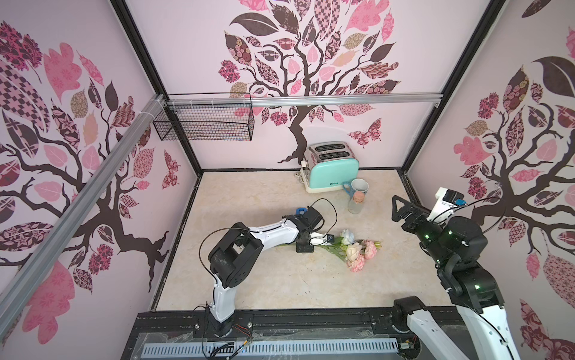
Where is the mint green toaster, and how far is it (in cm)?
(326, 166), 100.6 cm
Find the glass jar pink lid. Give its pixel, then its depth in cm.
(354, 206), 103.6 cm
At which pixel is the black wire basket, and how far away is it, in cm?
(222, 122), 80.6 cm
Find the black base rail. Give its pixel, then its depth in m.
(267, 325), 0.764 m
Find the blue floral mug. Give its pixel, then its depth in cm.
(358, 184), 104.8 cm
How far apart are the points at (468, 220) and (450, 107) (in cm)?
71.7
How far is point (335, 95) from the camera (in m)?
0.954
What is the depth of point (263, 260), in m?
0.907
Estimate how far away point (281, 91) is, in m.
0.933
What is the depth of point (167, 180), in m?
0.979
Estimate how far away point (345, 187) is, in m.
1.102
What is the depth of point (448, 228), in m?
0.450
